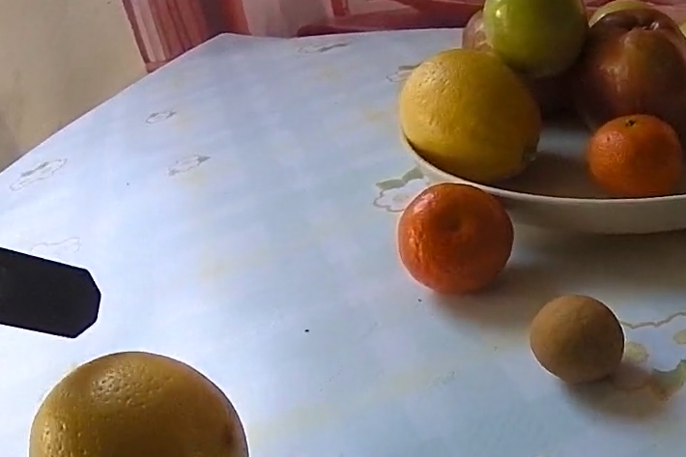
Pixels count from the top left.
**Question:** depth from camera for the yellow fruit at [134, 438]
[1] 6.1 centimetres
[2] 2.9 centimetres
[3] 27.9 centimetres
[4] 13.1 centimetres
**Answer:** 4

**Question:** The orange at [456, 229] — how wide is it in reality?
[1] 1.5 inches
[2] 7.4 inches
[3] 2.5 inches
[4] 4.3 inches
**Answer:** 1

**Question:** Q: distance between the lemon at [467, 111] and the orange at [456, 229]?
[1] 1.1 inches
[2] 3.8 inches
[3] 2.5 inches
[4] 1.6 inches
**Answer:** 3

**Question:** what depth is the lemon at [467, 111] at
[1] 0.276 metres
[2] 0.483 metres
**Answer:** 1

